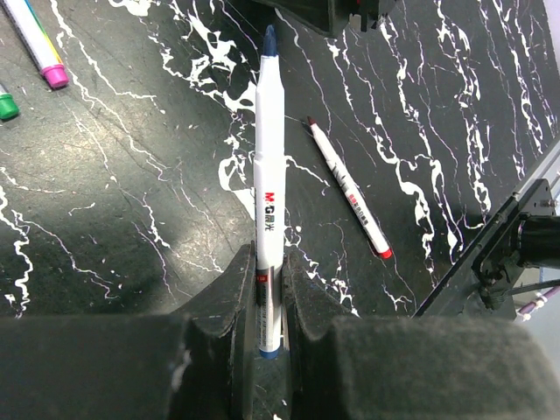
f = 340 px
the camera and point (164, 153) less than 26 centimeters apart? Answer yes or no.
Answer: Yes.
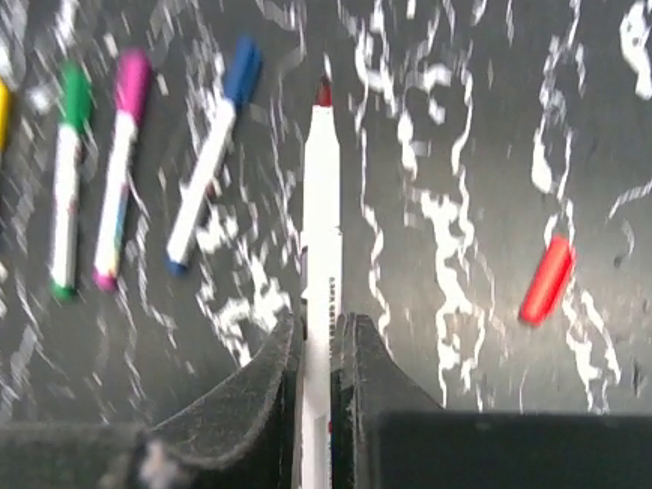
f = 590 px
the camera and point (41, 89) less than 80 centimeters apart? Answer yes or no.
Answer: Yes.
